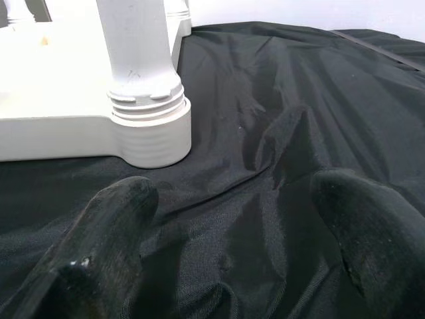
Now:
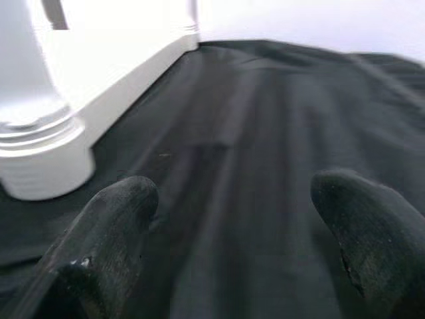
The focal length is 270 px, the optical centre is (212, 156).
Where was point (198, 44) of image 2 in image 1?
[191, 29]
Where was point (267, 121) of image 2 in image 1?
[303, 95]
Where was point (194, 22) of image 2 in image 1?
[187, 8]
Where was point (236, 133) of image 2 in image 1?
[284, 106]
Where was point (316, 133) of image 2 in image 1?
[352, 102]
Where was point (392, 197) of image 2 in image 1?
on the gripper
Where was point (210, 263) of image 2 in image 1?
hidden
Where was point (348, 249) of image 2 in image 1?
on the gripper
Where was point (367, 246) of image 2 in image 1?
on the gripper
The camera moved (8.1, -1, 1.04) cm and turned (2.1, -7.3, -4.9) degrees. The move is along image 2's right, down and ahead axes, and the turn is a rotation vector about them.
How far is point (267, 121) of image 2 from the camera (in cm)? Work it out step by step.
Match in image 1: (303, 95)
Lens distortion: small
With the camera's turn undone = (303, 95) rotated by (-2.1, 7.3, 4.9) degrees = (347, 112)
Disparity in x = 347 − 267 = 80 px
Pixels from centre = 347 − 212 = 135 px
Depth = (focal length × move right − pixels from centre × move ahead) ÷ disparity = (270 × 8.1 − 135 × 1.04) ÷ 80 = (2187 − 140.4) ÷ 80 = 2046.6 ÷ 80 = 25.6 cm
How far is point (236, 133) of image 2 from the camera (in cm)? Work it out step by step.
Match in image 1: (284, 106)
Lens distortion: small
With the camera's turn undone = (284, 106) rotated by (-2.1, 7.3, 4.9) degrees = (326, 122)
Disparity in x = 326 − 236 = 90 px
Pixels from centre = 326 − 212 = 114 px
Depth = (focal length × move right − pixels from centre × move ahead) ÷ disparity = (270 × 8.1 − 114 × 1.04) ÷ 90 = (2187 − 118.56) ÷ 90 = 2068.44 ÷ 90 = 23.0 cm
